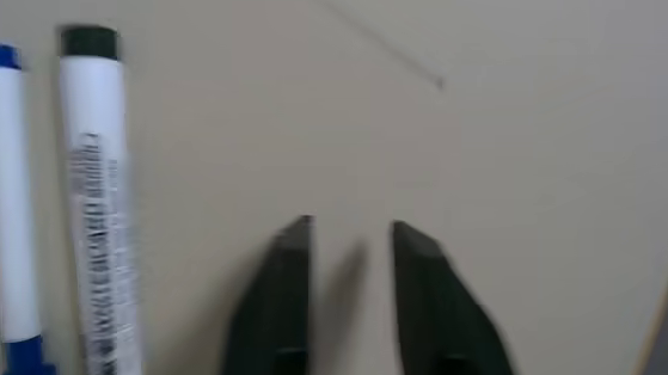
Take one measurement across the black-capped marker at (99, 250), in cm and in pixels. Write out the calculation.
Physical span ≈ 1.6 cm
Endpoints: (75, 253), (135, 248)
Span in the image = sqrt((135 - 75)^2 + (253 - 248)^2) = 60 px
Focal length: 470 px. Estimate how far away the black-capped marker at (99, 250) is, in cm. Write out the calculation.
Depth = focal length * physical span / span in the image = 470 * 1.6 / 60 = 12.5 cm
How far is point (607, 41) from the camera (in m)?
0.148
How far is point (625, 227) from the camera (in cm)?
15.9
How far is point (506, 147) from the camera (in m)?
0.144
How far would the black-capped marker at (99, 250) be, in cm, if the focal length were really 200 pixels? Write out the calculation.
Depth = focal length * physical span / span in the image = 200 * 1.6 / 60 = 5.3 cm
